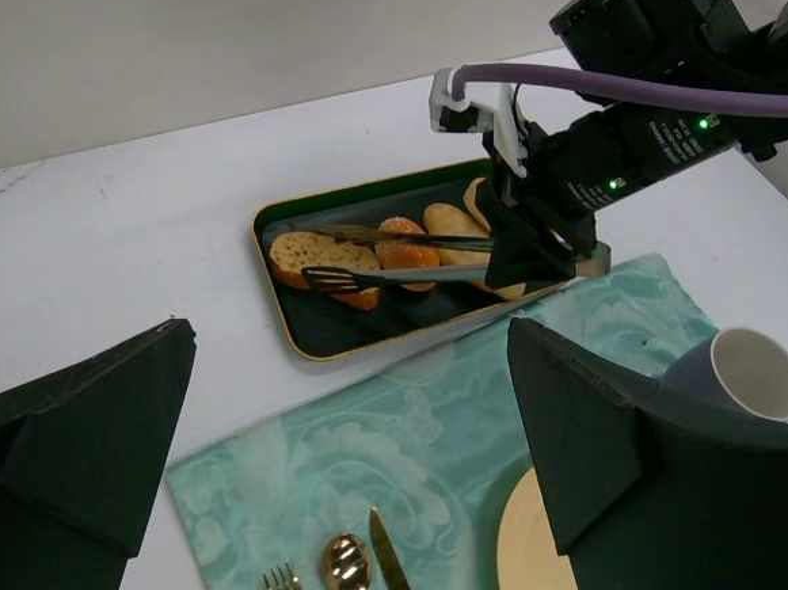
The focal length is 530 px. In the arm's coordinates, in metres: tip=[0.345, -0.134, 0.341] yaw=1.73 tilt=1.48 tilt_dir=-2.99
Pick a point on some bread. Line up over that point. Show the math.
Bread: pixel (296, 251)
Going straight down, the gripper lands at: (306, 520)
Gap right in the picture ≈ -0.026 m
Gap up in the picture ≈ 0.236 m
Picture right, in the arm's axes = (cos(yaw), sin(yaw)) = (cos(1.73), sin(1.73)) = (-0.159, 0.987)
Picture up, in the arm's axes = (-sin(yaw), cos(yaw)) = (-0.987, -0.159)
Move = gap right × picture right + gap up × picture up = -0.026 × (-0.159, 0.987) + 0.236 × (-0.987, -0.159) = (-0.229, -0.063) m
New position = tip + move = (0.345, -0.134) + (-0.229, -0.063) = (0.116, -0.197) m
Distance to move = √((-0.229)² + (-0.063)²) = 0.238 m
Lined up to begin with (within 0.02 m)? 0.238 ≥ 0.02, so no
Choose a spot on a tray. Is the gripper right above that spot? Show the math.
Tray: pixel (326, 328)
Going straight down, the gripper lands at: (306, 520)
Gap right in the picture ≈ 0.009 m
Gap up in the picture ≈ 0.167 m
Picture right, in the arm's axes = (cos(yaw), sin(yaw)) = (cos(1.73), sin(1.73)) = (-0.159, 0.987)
Picture up, in the arm's axes = (-sin(yaw), cos(yaw)) = (-0.987, -0.159)
Move = gap right × picture right + gap up × picture up = 0.009 × (-0.159, 0.987) + 0.167 × (-0.987, -0.159) = (-0.166, -0.018) m
New position = tip + move = (0.345, -0.134) + (-0.166, -0.018) = (0.179, -0.152) m
Distance to move = √((-0.166)² + (-0.018)²) = 0.167 m
Lined up (within 0.02 m)? 0.167 ≥ 0.02, so no
